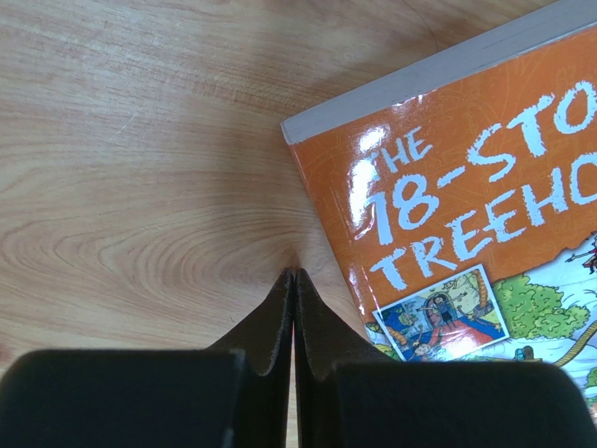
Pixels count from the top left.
- Need depth of the spot at column 204, row 307 from the camera. Report lengths in millimetres.
- 154 millimeters
- Work out how far the spot at column 571, row 322 is from the camera's viewpoint. Report lengths in millimetres.
- 138 millimeters
- Please tell me the depth of the spot at column 199, row 130 as seen from the camera. Report lengths in millimetres.
- 122 millimeters
- Is the spot at column 169, row 247 nearer the camera than the spot at column 347, row 353, or is it the reverse?
- the spot at column 347, row 353
- Does the spot at column 233, row 190 lie beyond 300 millimeters of the camera?
- nope
- How far does the camera sit from the spot at column 344, row 198? Report lengths in millimetres.
- 115 millimeters
